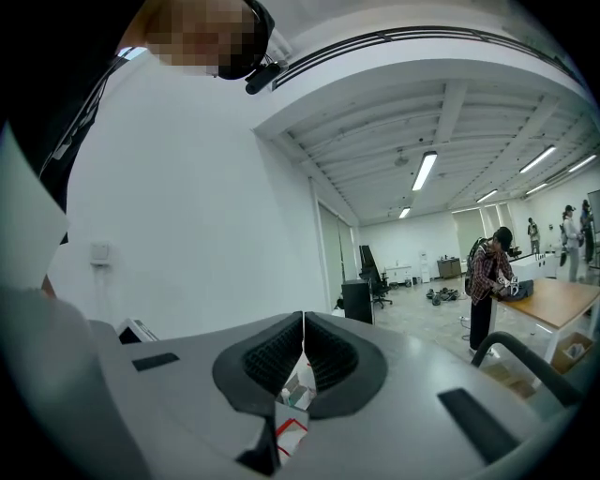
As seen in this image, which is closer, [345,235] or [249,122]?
[249,122]

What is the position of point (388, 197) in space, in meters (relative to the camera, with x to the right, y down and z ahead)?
(2.259, -1.211, 3.373)

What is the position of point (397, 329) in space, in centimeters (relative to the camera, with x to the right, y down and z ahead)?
(170.1, 158.9, 205.1)

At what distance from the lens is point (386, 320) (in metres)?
2.524

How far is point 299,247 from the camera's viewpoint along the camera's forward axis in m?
1.472

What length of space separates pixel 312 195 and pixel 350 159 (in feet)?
2.734

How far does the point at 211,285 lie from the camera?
639 millimetres

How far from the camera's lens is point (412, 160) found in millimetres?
1882

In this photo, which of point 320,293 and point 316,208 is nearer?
point 320,293

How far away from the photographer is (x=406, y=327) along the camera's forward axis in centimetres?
202.5

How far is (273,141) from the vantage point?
4.252ft

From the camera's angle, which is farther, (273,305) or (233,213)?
(273,305)

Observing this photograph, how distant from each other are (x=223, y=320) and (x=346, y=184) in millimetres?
2923

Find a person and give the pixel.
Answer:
(487, 271)

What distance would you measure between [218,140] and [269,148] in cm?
60.4

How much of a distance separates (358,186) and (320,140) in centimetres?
156.1

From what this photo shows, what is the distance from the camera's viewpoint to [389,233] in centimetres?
471.3

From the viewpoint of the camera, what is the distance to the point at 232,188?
2.763 feet
